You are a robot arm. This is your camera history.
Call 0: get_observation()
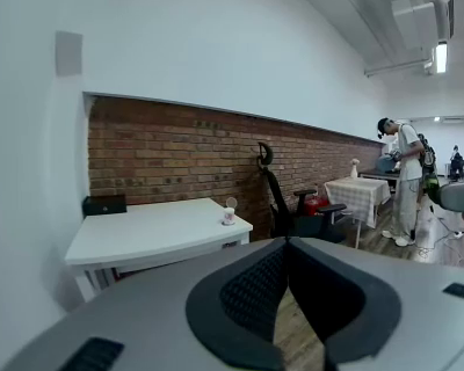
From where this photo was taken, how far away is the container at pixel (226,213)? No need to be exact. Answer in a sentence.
In camera coordinates, the container at pixel (226,213) has a depth of 0.9 m.
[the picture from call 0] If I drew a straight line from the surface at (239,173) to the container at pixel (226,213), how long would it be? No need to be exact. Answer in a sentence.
The estimated distance from the container at pixel (226,213) to the surface at (239,173) is 0.7 m.
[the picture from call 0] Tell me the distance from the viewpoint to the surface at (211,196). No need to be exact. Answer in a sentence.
Seen from the camera, the surface at (211,196) lies at a depth of 1.4 m.
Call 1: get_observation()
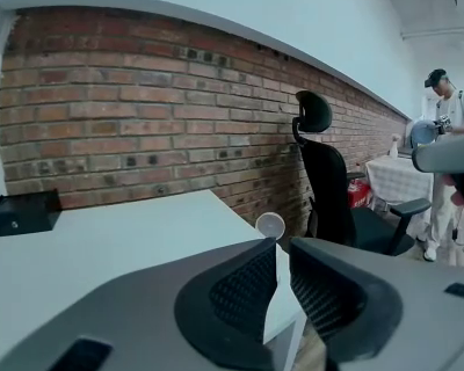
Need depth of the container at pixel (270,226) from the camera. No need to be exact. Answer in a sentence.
From the lens, the container at pixel (270,226) is about 0.3 m away.
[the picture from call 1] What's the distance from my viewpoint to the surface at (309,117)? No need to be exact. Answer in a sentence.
The range from the camera to the surface at (309,117) is 0.6 m.
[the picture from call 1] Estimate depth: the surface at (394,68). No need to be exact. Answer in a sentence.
The estimated depth of the surface at (394,68) from the camera is 1.3 m.
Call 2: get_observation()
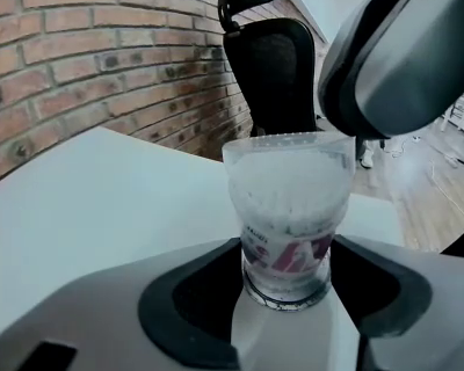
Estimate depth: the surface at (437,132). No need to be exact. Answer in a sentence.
In camera coordinates, the surface at (437,132) has a depth of 1.6 m.
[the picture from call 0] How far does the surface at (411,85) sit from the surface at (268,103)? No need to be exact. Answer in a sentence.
Measured point to point, the surface at (268,103) and the surface at (411,85) are 4.6 m apart.
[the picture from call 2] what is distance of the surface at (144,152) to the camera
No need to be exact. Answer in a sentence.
The surface at (144,152) appears at a camera distance of 0.3 m.
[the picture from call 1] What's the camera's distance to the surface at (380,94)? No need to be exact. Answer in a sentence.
The estimated depth of the surface at (380,94) from the camera is 1.2 m.
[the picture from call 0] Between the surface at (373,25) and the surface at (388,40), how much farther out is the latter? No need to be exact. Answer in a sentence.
Seen from the camera, the surface at (388,40) lies further off than the surface at (373,25) by about 0.2 m.
